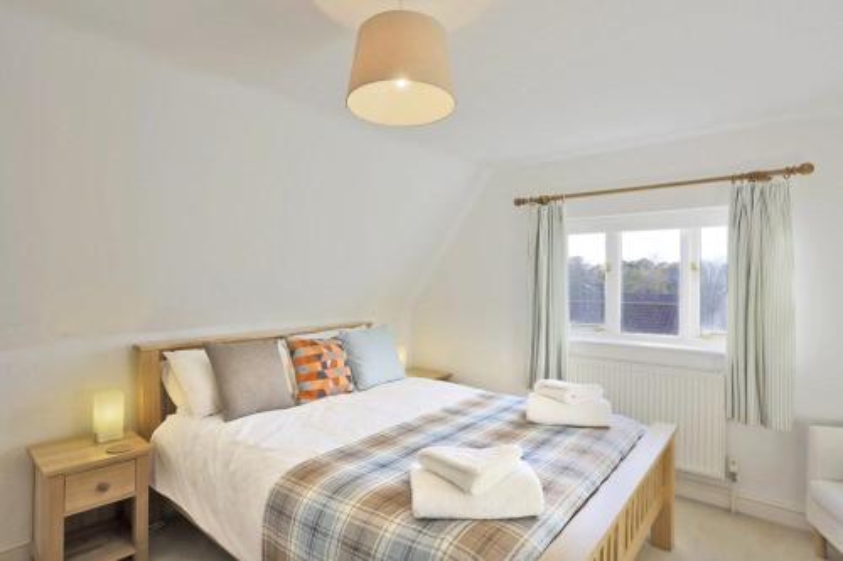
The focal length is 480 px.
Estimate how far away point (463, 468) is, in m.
1.604
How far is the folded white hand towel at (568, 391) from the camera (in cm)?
240.4
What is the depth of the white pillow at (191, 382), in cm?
251.6
